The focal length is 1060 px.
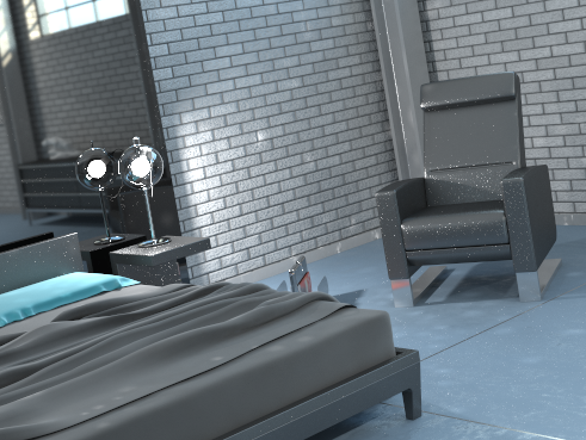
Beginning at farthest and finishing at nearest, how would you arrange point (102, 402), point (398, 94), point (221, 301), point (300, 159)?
point (398, 94)
point (300, 159)
point (221, 301)
point (102, 402)

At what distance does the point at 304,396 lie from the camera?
3.71 meters

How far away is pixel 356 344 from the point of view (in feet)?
12.7

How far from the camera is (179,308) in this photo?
13.8 feet

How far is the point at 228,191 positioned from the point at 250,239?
349 millimetres

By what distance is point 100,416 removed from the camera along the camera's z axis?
328 centimetres

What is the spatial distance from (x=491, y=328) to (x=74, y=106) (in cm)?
246

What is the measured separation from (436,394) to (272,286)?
2.40m

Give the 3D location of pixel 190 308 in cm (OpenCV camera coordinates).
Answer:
(-41, 35, 422)

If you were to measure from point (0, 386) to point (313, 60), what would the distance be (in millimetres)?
4029

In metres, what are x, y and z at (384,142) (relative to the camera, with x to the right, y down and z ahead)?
(0.65, -0.55, 7.63)

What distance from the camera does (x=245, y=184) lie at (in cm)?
675

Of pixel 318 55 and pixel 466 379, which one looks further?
pixel 318 55

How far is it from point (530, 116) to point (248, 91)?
185cm

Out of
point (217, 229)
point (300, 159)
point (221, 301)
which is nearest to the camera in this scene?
point (221, 301)

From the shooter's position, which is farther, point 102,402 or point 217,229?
point 217,229

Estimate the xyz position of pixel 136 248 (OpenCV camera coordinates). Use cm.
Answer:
(-85, 16, 575)

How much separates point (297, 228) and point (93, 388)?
3.64m

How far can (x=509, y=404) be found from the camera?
13.4 feet

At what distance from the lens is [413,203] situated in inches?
229

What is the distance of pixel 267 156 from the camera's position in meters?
6.88

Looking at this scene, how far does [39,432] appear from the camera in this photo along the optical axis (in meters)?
3.16

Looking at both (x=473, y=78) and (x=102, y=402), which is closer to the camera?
(x=102, y=402)
